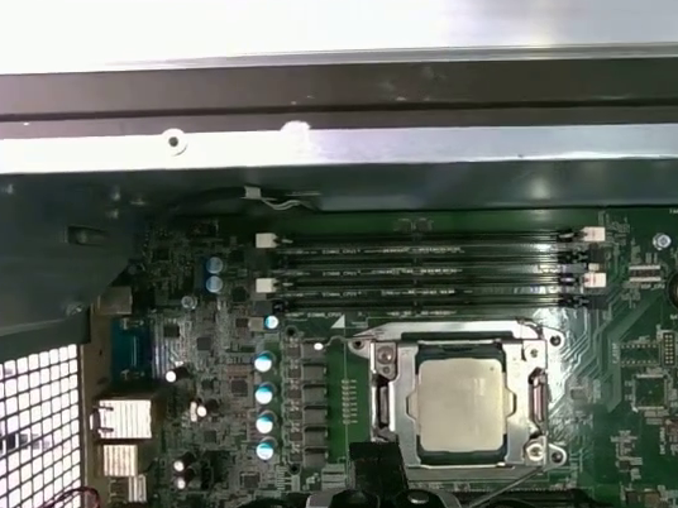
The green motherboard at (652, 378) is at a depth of 9 in.
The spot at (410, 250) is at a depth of 9 in.
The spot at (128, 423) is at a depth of 8 in.
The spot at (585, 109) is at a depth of 4 in.
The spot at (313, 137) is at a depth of 4 in.
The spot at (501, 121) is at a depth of 4 in.
